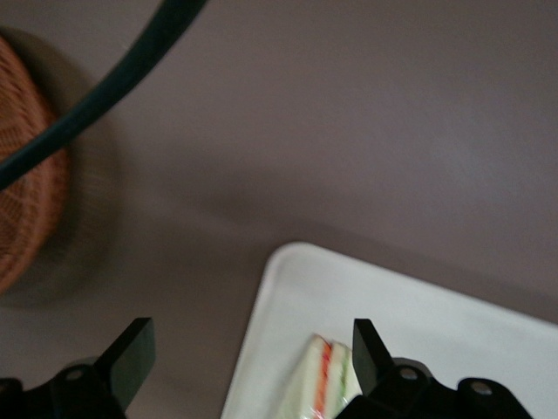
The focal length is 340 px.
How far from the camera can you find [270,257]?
323 millimetres

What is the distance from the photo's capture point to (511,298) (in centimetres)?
29.1

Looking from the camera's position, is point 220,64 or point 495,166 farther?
point 220,64

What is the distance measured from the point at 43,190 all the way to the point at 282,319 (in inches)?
9.44

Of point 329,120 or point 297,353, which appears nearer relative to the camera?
point 329,120

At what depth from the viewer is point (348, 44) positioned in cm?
28.3

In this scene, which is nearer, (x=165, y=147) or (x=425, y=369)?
(x=425, y=369)

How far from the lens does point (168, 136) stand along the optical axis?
1.057 feet

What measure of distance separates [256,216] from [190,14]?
0.213 meters

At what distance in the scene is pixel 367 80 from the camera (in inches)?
11.20

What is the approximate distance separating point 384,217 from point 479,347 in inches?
5.66

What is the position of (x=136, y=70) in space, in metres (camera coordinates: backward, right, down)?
(-0.123, -0.053, -0.052)

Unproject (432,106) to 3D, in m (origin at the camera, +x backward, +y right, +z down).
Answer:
(-0.279, 0.126, -0.089)

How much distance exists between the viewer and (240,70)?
30.1 centimetres

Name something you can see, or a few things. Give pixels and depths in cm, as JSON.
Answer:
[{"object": "sandwich", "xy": [324, 385], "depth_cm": 31.8}]

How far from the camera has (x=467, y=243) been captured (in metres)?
0.291

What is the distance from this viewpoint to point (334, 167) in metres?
0.300

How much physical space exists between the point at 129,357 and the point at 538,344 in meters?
0.330
